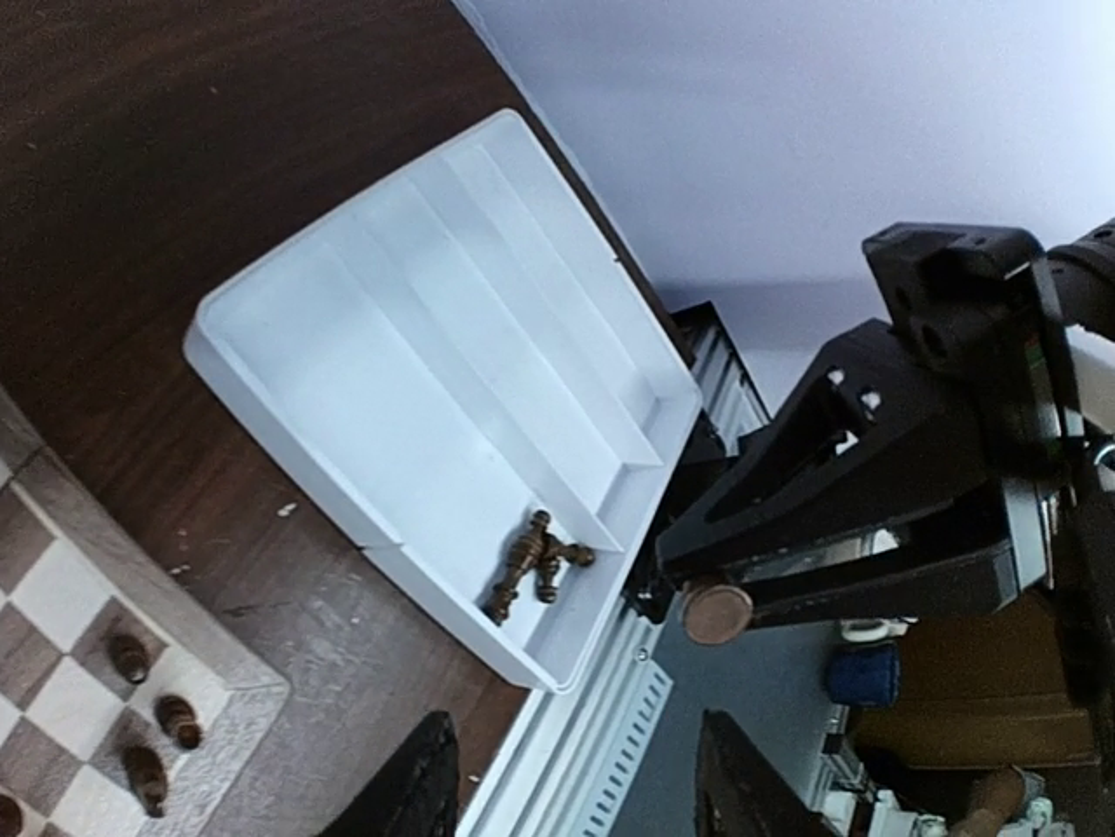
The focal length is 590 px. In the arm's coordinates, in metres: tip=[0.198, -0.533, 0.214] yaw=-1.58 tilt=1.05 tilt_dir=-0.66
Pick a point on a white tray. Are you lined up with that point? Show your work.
White tray: at (446, 356)
Going straight down, the gripper lands at: (267, 656)
Offset right in the image ≈ 0.077 m
Offset up in the image ≈ 0.160 m
Image right, in the arm's axes = (cos(yaw), sin(yaw)) = (cos(-1.58), sin(-1.58)) = (-0.009, -1.000)
Image up, in the arm's axes = (-sin(yaw), cos(yaw)) = (1.000, -0.009)
Move = offset right · image right + offset up · image up = 0.077 · (-0.009, -1.000) + 0.160 · (1.000, -0.009) = (0.159, -0.078) m
New position = tip + move = (0.198, -0.533) + (0.159, -0.078) = (0.357, -0.611) m
Distance to move = √(0.159² + (-0.078)²) = 0.177 m
Lined up (within 0.02 m)? 0.177 ≥ 0.02, so no
